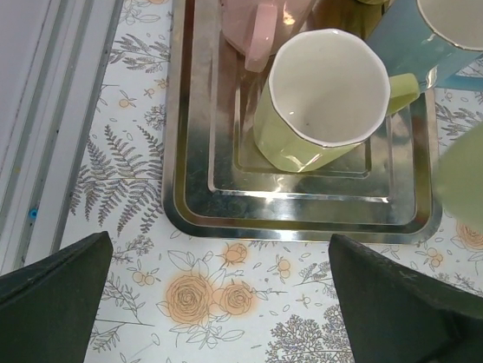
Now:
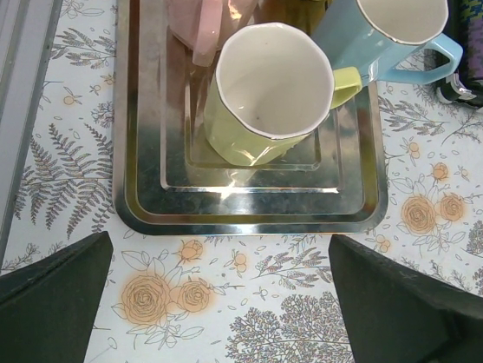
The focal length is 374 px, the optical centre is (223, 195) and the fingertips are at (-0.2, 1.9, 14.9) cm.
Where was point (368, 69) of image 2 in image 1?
[426, 75]
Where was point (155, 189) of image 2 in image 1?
[202, 192]
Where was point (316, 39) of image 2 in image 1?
[372, 44]
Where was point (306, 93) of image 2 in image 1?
[360, 100]
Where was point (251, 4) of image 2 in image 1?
[306, 10]
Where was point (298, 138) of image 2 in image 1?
[350, 146]
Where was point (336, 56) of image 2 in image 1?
[393, 62]
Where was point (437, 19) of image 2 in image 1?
out of view
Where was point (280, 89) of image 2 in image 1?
[332, 96]
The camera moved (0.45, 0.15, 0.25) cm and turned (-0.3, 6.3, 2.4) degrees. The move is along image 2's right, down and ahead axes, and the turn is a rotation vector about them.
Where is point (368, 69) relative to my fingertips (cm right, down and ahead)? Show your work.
Same point in image 1: (426, 75)
Lens distortion: small
With the camera's turn undone = (426, 75) rotated by (0.3, -6.3, -2.4) degrees = (371, 72)
Parallax in x = 371 - 368 = 3 px, too small to triangulate
Estimated depth ≈ 31.3 cm
Right of the camera ≈ 12.2 cm
Down from the camera ≈ -10.7 cm
From the fingertips = (right, down, depth) - fingertips = (12.2, -10.7, 31.3) - (-0.2, 1.9, 14.9) = (12.4, -12.6, 16.4) cm
Is that point where the fingertips would close? no
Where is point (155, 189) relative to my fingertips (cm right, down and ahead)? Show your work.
Same point in image 1: (202, 192)
Lens distortion: small
With the camera's turn undone = (202, 192) rotated by (0.3, -6.3, -2.4) degrees = (160, 192)
Parallax in x = 160 - 155 = 5 px, too small to triangulate
Estimated depth ≈ 33.2 cm
Right of the camera = (x - centre x) × depth / focal length = (155 - 223) × 33.2 / 374 = -6.0 cm
Down from the camera = (y - centre y) × depth / focal length = (189 - 195) × 33.2 / 374 = -0.5 cm
From the fingertips = (right, down, depth) - fingertips = (-6.0, -0.5, 33.2) - (-0.2, 1.9, 14.9) = (-5.8, -2.4, 18.3) cm
Is that point where the fingertips would close? no
